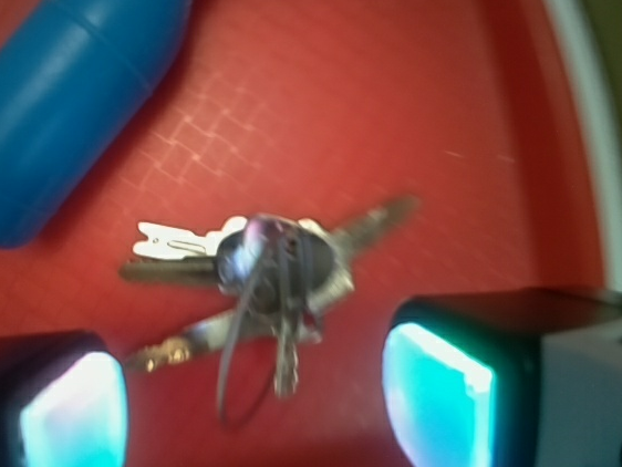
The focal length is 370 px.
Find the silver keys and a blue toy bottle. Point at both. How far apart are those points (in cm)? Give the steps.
Silver keys: at (265, 268), depth ≈ 9.8 cm
Blue toy bottle: at (54, 96), depth ≈ 7.9 cm
Offset across the image ≈ 6.2 cm
Depth offset = 9.8 - 7.9 = 1.9 cm
Distance = sqrt(offset across the image^2 + depth offset^2) = sqrt(6.2^2 + 1.9^2) = 6.5 cm
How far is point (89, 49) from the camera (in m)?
0.079
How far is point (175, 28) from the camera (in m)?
0.090
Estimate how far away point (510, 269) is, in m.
0.124
